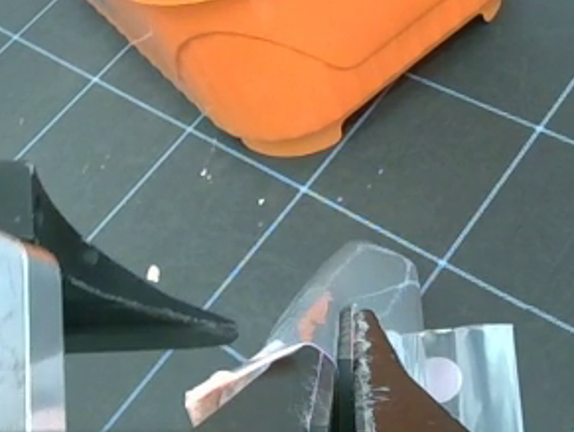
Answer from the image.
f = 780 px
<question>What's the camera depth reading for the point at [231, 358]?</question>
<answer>The camera is 44.1 cm from the point at [231, 358].</answer>
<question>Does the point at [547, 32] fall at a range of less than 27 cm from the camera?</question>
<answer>no</answer>
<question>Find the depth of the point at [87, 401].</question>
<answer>Its depth is about 45.2 cm.</answer>
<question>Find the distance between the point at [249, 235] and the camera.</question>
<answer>About 48.2 cm.</answer>
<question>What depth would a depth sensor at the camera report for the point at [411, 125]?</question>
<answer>That's 49.3 cm.</answer>
